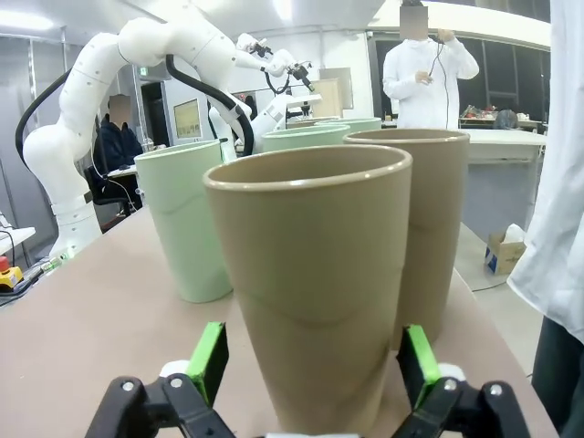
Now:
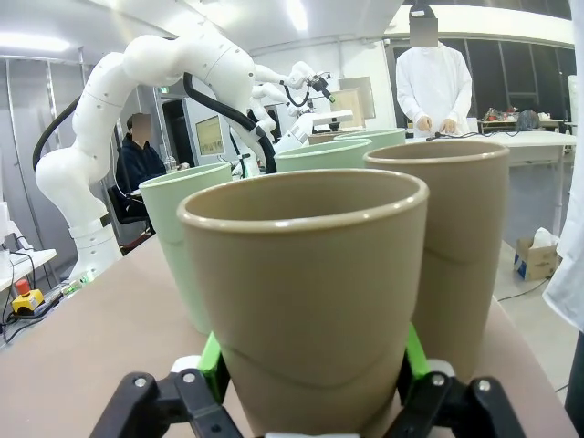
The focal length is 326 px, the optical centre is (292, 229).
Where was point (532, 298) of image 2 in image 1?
[502, 291]
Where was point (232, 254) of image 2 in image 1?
moved
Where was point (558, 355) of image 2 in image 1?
[526, 346]
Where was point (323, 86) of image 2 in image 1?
[303, 74]
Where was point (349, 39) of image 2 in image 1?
[331, 30]
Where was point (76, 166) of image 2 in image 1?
[62, 142]
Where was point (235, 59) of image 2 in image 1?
[221, 45]
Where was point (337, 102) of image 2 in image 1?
[316, 91]
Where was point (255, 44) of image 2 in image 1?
[237, 30]
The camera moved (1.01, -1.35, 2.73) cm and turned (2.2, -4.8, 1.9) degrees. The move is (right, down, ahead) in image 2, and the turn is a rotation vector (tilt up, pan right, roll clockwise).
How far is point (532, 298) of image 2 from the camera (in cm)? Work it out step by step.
In image 1: (502, 291)
Lens distortion: too large to triangulate
Depth by eye ≈ 150.6 cm
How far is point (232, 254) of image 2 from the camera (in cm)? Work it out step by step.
In image 1: it moved, so can't triangulate
Depth by eye ≈ 7.0 cm
